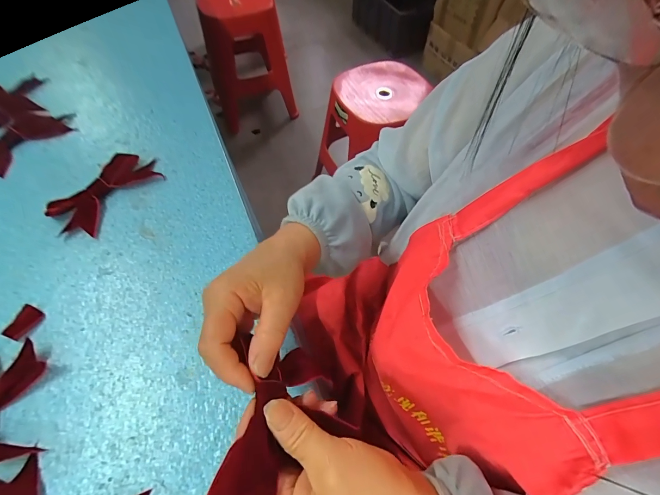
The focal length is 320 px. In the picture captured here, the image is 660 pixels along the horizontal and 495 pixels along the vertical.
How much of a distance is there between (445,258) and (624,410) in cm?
11.9

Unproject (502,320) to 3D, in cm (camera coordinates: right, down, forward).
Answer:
(11.1, 4.7, 20.3)

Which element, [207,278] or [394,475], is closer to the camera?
[394,475]

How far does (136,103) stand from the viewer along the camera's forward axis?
0.522 meters

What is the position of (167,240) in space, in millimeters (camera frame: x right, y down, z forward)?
(-197, -8, 386)

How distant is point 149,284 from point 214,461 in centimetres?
19.2

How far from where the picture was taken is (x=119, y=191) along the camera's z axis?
1.371 feet

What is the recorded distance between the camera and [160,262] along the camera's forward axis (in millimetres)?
371

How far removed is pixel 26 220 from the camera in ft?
1.287

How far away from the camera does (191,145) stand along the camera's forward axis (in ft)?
1.533

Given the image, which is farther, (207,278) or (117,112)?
(117,112)

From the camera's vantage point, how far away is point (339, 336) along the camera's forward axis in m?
0.392

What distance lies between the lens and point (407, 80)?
0.989 metres

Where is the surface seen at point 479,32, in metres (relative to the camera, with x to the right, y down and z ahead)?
(0.615, -0.885, 1.310)

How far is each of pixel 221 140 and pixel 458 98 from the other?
349mm

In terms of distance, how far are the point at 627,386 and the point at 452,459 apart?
128 mm

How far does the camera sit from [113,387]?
0.301 m

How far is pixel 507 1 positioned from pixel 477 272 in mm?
1522

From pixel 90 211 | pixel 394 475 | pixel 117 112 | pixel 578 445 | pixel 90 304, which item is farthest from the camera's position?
pixel 117 112

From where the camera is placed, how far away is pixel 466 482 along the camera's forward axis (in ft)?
0.682

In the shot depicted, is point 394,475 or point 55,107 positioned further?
point 55,107

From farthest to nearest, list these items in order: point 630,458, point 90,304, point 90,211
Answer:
point 90,211 > point 90,304 > point 630,458

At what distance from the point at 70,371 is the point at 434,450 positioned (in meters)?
0.353
